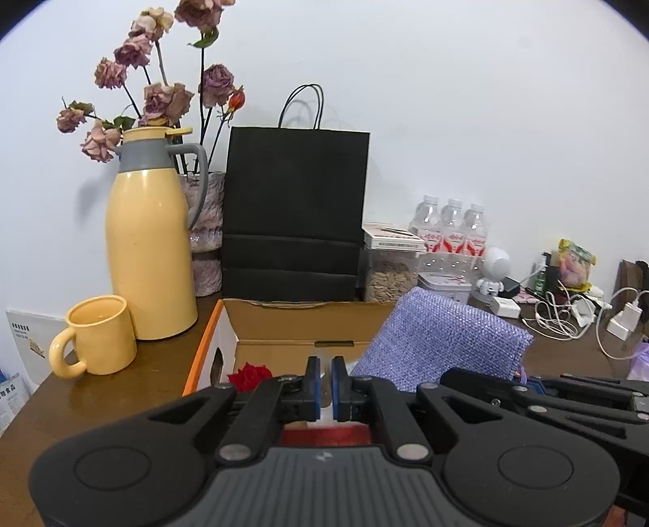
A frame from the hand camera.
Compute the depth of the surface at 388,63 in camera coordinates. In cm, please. About 50.5 cm
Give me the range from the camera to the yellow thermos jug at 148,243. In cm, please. About 35.7 cm
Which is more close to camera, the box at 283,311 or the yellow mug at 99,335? The yellow mug
